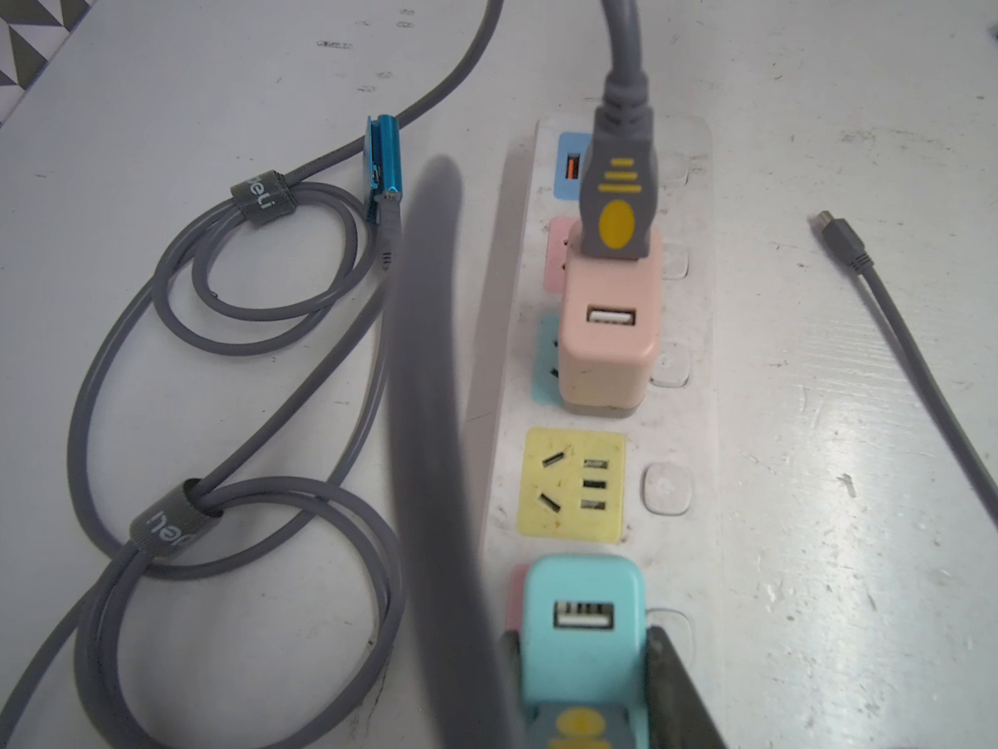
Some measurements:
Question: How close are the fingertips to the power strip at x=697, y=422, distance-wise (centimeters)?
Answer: approx. 8.0 centimeters

